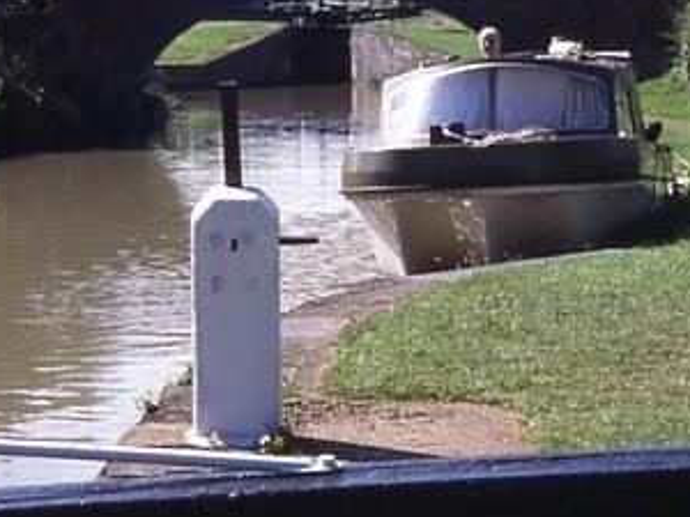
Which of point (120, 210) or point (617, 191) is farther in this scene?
point (120, 210)

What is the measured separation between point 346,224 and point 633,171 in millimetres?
6559

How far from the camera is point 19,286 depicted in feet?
60.7

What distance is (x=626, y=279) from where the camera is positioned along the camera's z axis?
13.3m

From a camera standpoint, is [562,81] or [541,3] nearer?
[562,81]

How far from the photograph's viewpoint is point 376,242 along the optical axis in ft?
61.1

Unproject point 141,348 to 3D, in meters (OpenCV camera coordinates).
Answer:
(-1.32, 0.58, 14.27)

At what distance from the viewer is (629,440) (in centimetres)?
779

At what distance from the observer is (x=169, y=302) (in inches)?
664

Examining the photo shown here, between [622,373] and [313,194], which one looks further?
[313,194]

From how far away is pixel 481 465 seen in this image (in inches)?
100

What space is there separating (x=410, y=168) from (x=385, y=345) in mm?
6452

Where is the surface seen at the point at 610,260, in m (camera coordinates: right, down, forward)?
(1.77, 0.02, 14.61)

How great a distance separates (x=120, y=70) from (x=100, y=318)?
3287 centimetres

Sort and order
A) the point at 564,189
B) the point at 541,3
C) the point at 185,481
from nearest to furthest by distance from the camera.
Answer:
the point at 185,481, the point at 564,189, the point at 541,3

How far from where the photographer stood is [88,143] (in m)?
40.9

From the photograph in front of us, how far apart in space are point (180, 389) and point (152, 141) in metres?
32.0

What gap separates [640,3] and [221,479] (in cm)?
4500

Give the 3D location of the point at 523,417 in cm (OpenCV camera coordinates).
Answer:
(71, 63, 878)

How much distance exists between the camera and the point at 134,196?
28.6 meters

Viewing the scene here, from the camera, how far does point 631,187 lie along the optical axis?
59.1 feet

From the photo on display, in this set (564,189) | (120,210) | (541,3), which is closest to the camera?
(564,189)

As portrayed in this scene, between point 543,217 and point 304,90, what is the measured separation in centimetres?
5367
